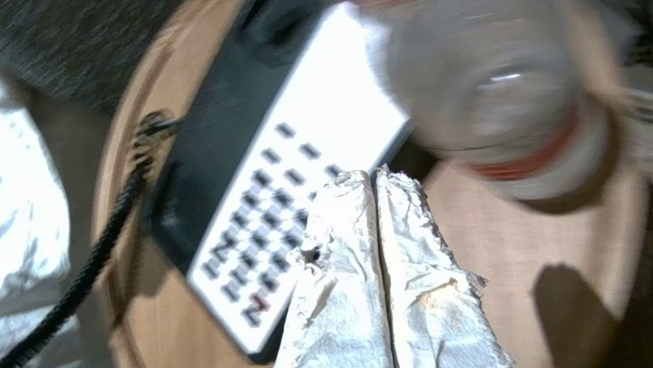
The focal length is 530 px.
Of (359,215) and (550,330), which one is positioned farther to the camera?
(550,330)

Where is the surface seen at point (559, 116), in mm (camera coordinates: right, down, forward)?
(85, -25, 192)

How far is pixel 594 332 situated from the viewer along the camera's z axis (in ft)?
0.796

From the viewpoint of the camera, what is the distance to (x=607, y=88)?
25.5 centimetres

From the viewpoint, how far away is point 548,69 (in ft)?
0.539

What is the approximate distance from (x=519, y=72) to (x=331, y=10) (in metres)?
0.166

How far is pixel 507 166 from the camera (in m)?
0.210

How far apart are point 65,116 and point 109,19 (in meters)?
0.113

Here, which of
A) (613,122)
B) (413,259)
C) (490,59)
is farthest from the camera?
(613,122)

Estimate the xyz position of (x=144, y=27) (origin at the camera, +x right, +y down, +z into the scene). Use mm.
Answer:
(-194, -167, 570)

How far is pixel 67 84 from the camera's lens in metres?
0.528

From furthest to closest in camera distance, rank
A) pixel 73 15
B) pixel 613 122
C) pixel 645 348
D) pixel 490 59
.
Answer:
pixel 73 15
pixel 645 348
pixel 613 122
pixel 490 59

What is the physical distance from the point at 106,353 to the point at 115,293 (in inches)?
11.72

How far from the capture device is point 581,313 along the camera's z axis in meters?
0.249

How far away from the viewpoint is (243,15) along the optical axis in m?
0.341

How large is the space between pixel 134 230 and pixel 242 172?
16.2 cm

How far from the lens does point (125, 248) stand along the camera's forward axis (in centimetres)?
43.5

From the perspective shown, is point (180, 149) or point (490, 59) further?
point (180, 149)

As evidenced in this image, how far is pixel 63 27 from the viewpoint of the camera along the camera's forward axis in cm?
50.7

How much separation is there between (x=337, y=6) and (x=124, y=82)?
0.355 meters

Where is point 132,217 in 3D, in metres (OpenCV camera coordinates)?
(-0.161, 0.029, 0.437)

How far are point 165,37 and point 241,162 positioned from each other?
18.2 cm

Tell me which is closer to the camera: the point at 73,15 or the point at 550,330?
the point at 550,330
